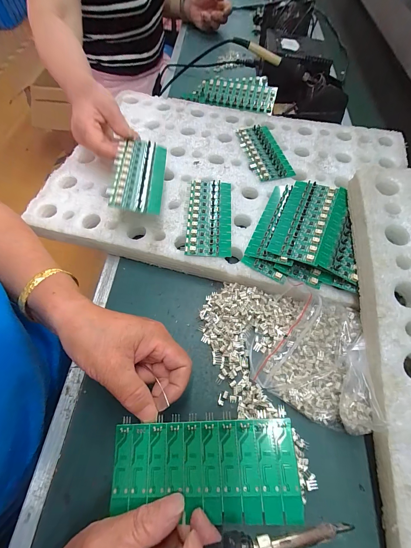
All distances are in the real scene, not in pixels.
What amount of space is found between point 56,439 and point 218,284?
0.251 metres

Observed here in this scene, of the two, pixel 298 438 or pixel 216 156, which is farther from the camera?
pixel 216 156

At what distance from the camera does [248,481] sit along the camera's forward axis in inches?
7.25

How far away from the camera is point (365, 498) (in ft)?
0.801

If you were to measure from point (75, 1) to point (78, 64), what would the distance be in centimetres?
28.0

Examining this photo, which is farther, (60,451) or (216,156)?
(216,156)

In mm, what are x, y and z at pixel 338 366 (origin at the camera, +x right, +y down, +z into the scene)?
(152, 106, 287)

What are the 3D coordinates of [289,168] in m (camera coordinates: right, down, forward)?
(0.141, -0.177, 0.423)

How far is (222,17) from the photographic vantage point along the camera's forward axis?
0.755 meters

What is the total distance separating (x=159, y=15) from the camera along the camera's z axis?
0.676 m

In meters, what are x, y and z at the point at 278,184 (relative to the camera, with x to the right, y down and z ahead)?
(0.115, -0.142, 0.401)

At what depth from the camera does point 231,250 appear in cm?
34.8

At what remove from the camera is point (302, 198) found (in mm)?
356

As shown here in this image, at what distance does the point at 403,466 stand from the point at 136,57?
3.325ft

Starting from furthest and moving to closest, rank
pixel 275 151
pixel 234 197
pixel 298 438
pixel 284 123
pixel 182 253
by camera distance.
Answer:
pixel 284 123, pixel 275 151, pixel 234 197, pixel 182 253, pixel 298 438

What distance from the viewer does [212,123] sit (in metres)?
0.487

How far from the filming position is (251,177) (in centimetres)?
41.5

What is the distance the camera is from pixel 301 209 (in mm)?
344

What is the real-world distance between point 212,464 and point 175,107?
0.568 meters

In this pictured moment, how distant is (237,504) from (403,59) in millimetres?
923

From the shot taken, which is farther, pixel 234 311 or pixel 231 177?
pixel 231 177

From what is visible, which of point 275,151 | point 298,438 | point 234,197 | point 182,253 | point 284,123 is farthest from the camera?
point 284,123

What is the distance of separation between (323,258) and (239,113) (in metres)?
0.366
